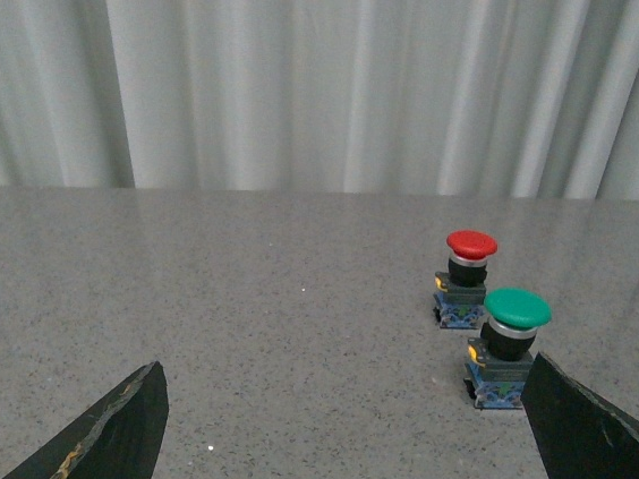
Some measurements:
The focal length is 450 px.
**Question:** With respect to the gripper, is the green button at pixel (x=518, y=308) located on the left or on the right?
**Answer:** right

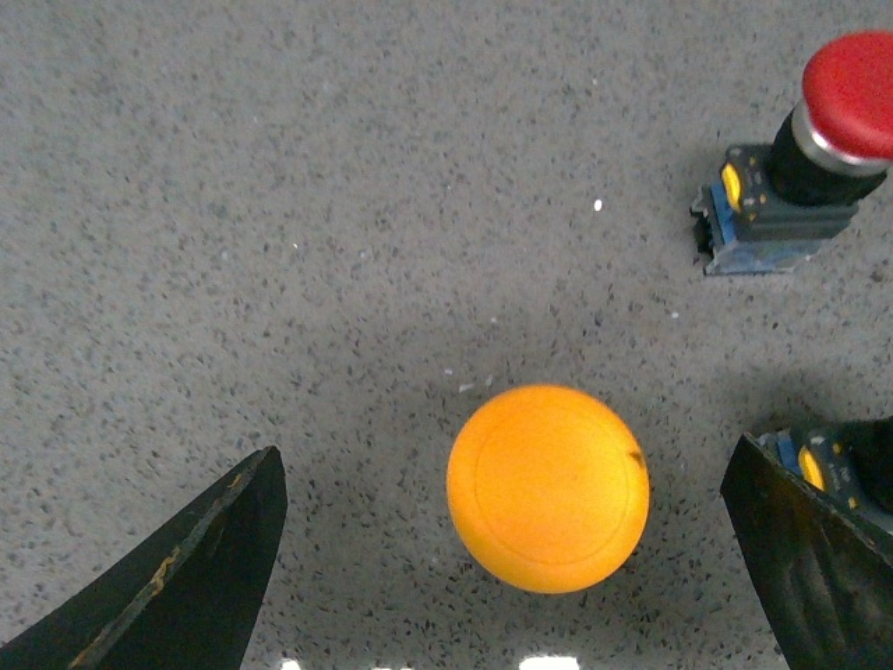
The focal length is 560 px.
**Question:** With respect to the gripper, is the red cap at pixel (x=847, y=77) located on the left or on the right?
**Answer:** right

